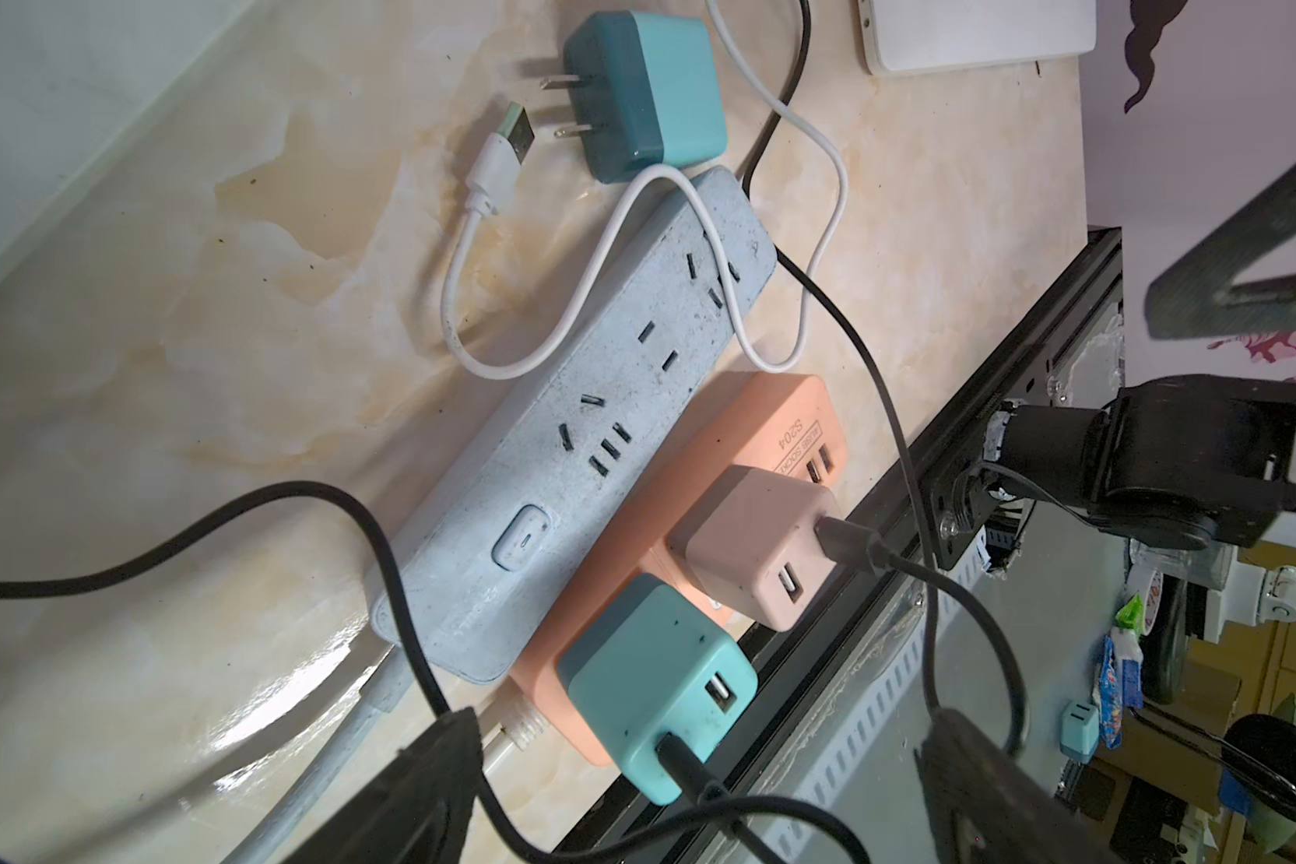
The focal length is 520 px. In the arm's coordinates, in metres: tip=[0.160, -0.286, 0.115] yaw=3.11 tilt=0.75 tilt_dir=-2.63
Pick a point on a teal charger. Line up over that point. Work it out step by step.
Teal charger: at (654, 672)
Going straight down, the gripper lands at: (530, 611)
Offset right in the image ≈ 0.018 m
Offset up in the image ≈ -0.008 m
Image right, in the arm's axes = (cos(yaw), sin(yaw)) = (cos(3.11), sin(3.11)) = (-1.000, 0.032)
Image up, in the arm's axes = (-sin(yaw), cos(yaw)) = (-0.032, -1.000)
Move = offset right × image right + offset up × image up = 0.018 × (-1.000, 0.032) + (-0.008) × (-0.032, -1.000) = (-0.018, 0.009) m
Target = tip + move = (0.160, -0.286) + (-0.018, 0.009) = (0.142, -0.277) m
Length of the move = √((-0.018)² + 0.009²) = 0.02012 m
Lined up to begin with (within 0.02 m)? 0.02012 ≥ 0.02, so no
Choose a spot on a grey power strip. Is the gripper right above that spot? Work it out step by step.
Grey power strip: at (498, 536)
Going straight down, the gripper lands at: (530, 611)
Offset right in the image ≈ -0.009 m
Offset up in the image ≈ 0.023 m
Image right, in the arm's axes = (cos(yaw), sin(yaw)) = (cos(3.11), sin(3.11)) = (-1.000, 0.032)
Image up, in the arm's axes = (-sin(yaw), cos(yaw)) = (-0.032, -1.000)
Move = offset right × image right + offset up × image up = -0.009 × (-1.000, 0.032) + 0.023 × (-0.032, -1.000) = (0.008, -0.023) m
Target = tip + move = (0.160, -0.286) + (0.008, -0.023) = (0.168, -0.309) m
Length of the move = √(0.008² + (-0.023)²) = 0.024 m
Lined up (within 0.02 m)? 0.024 ≥ 0.02, so no
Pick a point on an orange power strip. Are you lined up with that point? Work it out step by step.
Orange power strip: at (778, 430)
Going straight down, the gripper lands at: (530, 611)
Offset right in the image ≈ 0.104 m
Offset up in the image ≈ 0.046 m
Image right, in the arm's axes = (cos(yaw), sin(yaw)) = (cos(3.11), sin(3.11)) = (-1.000, 0.032)
Image up, in the arm's axes = (-sin(yaw), cos(yaw)) = (-0.032, -1.000)
Move = offset right × image right + offset up × image up = 0.104 × (-1.000, 0.032) + 0.046 × (-0.032, -1.000) = (-0.105, -0.043) m
Target = tip + move = (0.160, -0.286) + (-0.105, -0.043) = (0.055, -0.329) m
Length of the move = √((-0.105)² + (-0.043)²) = 0.113 m
Lined up (within 0.02 m)? 0.113 ≥ 0.02, so no
